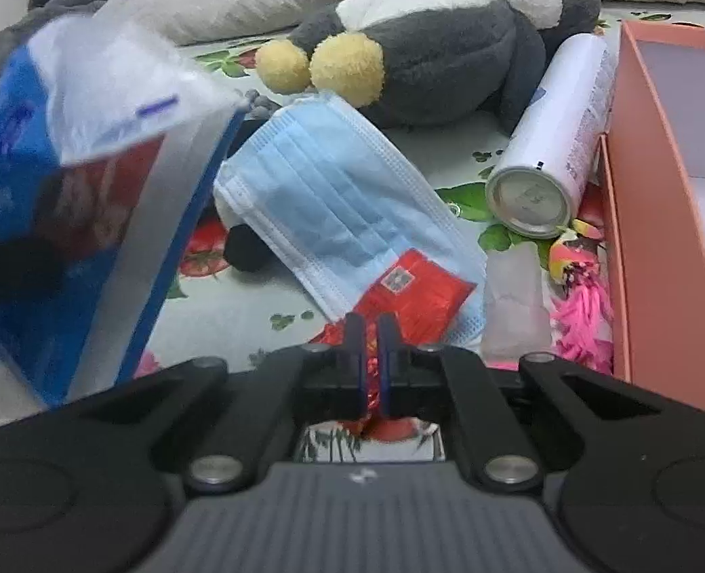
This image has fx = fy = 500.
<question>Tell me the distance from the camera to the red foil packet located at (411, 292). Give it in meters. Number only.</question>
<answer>0.272</answer>
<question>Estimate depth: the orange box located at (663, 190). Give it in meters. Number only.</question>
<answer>0.178</answer>
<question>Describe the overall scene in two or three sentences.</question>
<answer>A robot gripper reaches over a cluttered surface with a printed fruit-and-leaf pattern. In view are a pleated face covering, a shiny wrapper, a cylindrical can, a plush toy, a blue and white package and part of an open box. The items lie close together, and some overlap.</answer>
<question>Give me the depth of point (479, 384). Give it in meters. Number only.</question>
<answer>0.084</answer>
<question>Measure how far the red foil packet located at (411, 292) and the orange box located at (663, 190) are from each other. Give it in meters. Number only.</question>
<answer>0.141</answer>
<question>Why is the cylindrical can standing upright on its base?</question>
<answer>It isn't upright; the can is lying on its side.</answer>
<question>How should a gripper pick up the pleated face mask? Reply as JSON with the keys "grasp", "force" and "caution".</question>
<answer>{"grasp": "pinch a free edge of the fabric", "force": "light", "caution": "move the wrapper resting on it first and avoid snagging the mask"}</answer>
